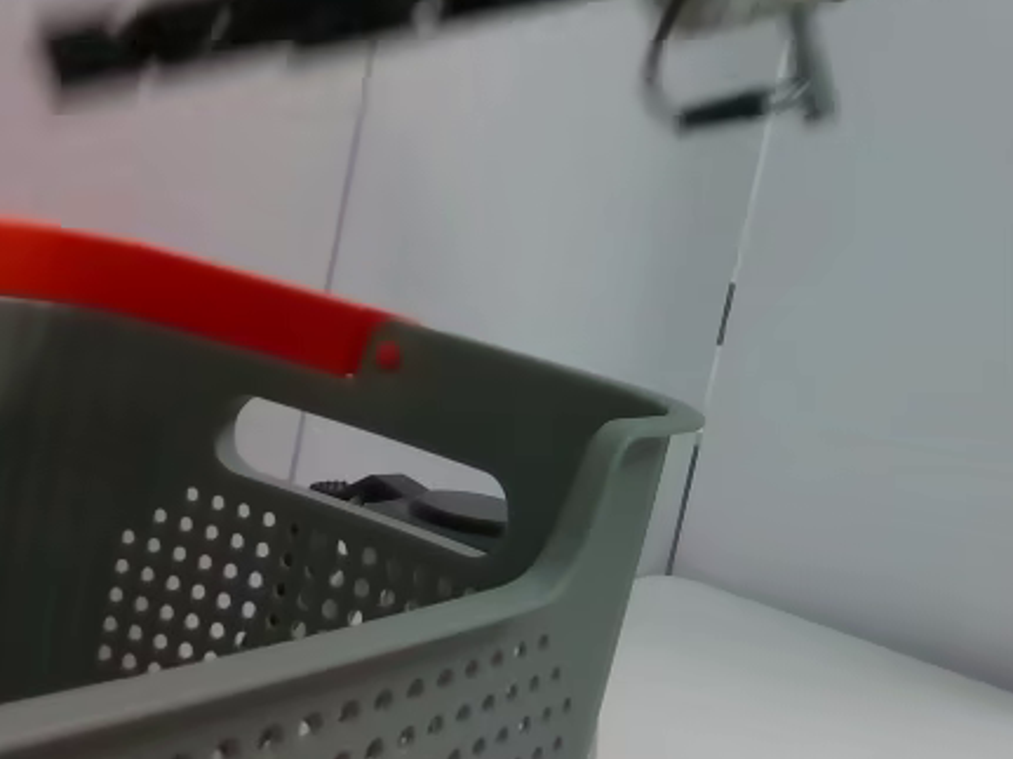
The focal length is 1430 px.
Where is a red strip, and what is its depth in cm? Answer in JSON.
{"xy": [36, 262], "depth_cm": 46.6}
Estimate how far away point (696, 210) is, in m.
0.907
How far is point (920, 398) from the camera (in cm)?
93.6
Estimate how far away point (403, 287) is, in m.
0.670
